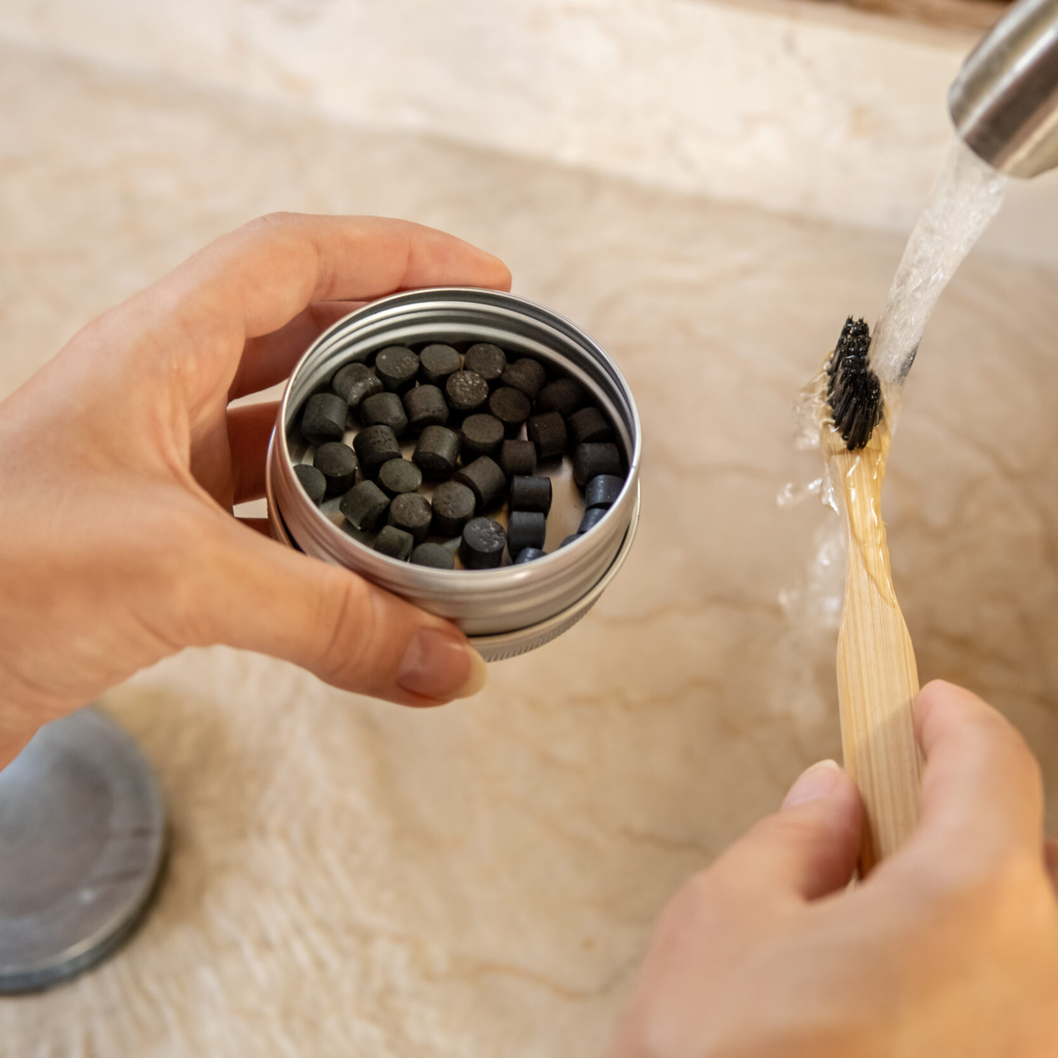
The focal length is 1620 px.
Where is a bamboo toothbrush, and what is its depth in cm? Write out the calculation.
Pixel: (868, 607)
Edge pixels: (849, 319), (888, 852)
Span in pixels = sqrt((888 - 849)**2 + (852 - 319)**2) = 534 px
Physical span ~ 10.5 cm
Depth = focal length * physical span / span in pixels = 1620 * 10.5 / 534 = 31.9 cm
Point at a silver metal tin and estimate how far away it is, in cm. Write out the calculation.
Pixel: (490, 591)
Edge pixels: (370, 305), (562, 630)
Span in pixels = sqrt((562 - 370)**2 + (630 - 305)**2) = 377 px
Physical span ~ 7.0 cm
Depth = focal length * physical span / span in pixels = 1620 * 7.0 / 377 = 30.1 cm
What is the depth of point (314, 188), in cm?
47.4
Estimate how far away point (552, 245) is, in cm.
46.9
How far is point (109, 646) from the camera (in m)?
0.283
